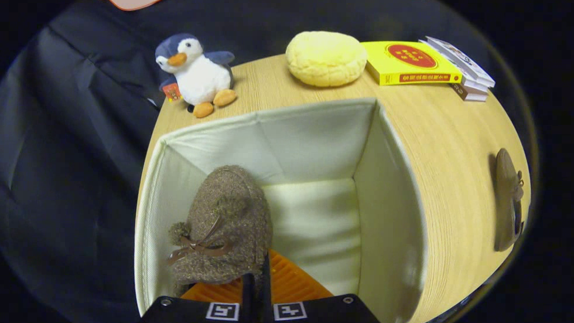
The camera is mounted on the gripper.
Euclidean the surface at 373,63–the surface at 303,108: 0.35 meters.
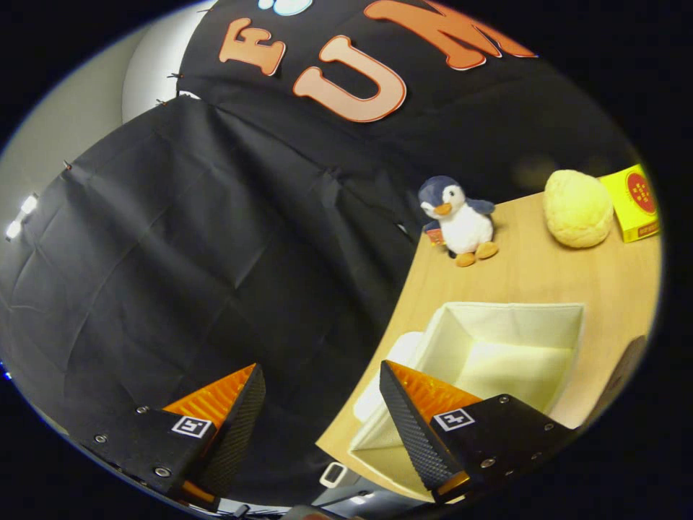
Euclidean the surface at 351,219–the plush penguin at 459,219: 0.54 meters.
